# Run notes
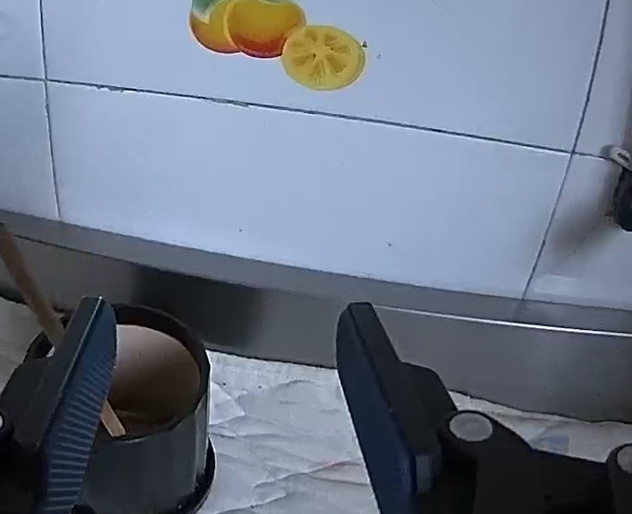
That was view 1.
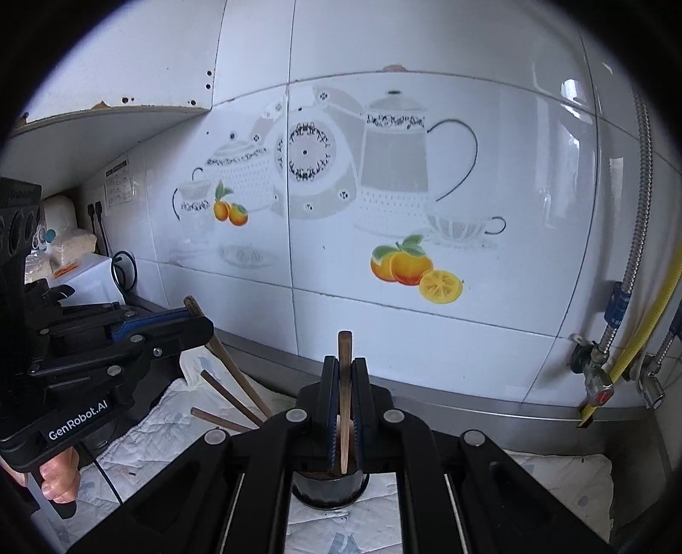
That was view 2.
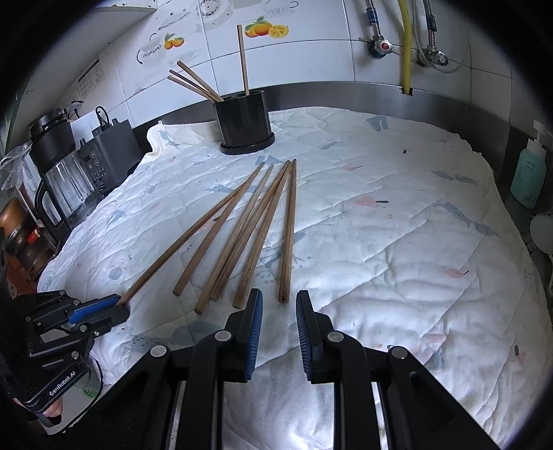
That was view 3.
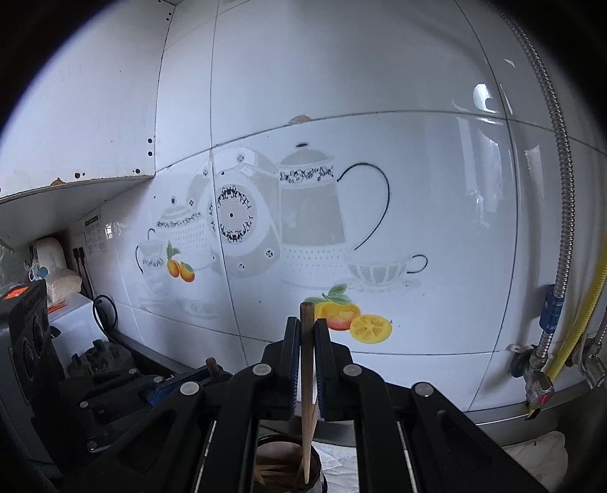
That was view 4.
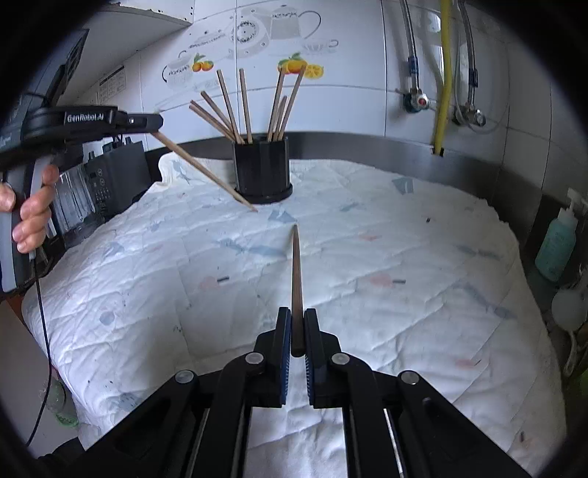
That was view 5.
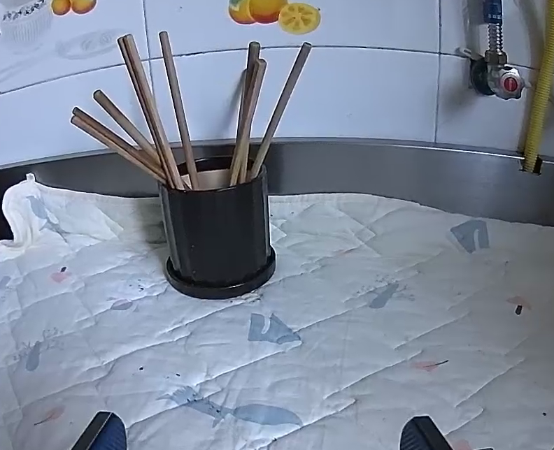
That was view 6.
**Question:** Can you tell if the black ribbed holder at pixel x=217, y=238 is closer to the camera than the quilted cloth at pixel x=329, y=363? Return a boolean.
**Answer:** False

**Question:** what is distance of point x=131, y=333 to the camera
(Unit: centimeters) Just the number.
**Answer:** 35.4

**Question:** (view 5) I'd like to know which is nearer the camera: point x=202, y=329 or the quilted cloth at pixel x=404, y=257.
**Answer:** point x=202, y=329

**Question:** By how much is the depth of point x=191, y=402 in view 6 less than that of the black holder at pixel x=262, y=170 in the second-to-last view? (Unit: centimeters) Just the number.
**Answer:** 7.3

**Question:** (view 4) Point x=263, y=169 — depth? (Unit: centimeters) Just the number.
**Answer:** 22.7

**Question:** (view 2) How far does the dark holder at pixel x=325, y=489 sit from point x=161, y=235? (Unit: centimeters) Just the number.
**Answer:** 47.6

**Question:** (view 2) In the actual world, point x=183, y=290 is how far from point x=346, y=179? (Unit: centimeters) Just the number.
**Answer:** 36.4

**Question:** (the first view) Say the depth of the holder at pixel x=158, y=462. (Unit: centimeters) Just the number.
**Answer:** 28.5

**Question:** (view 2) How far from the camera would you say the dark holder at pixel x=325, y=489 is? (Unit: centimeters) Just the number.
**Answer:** 22.3

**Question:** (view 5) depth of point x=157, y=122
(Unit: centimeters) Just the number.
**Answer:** 16.7

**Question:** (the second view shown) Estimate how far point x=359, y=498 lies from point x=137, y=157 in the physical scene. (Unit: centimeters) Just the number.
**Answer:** 68.2

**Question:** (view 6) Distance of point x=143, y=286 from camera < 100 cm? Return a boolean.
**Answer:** True

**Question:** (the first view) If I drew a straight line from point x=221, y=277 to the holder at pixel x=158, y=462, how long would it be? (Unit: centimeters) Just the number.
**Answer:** 12.9

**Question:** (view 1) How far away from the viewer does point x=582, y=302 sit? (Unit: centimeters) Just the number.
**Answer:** 37.6

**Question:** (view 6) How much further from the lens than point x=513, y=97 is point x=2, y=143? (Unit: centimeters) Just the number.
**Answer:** 15.2

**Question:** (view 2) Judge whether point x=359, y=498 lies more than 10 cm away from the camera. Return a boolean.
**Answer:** True

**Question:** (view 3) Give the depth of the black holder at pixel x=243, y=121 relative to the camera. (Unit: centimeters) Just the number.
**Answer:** 33.3

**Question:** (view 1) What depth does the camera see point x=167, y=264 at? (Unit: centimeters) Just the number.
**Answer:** 37.2

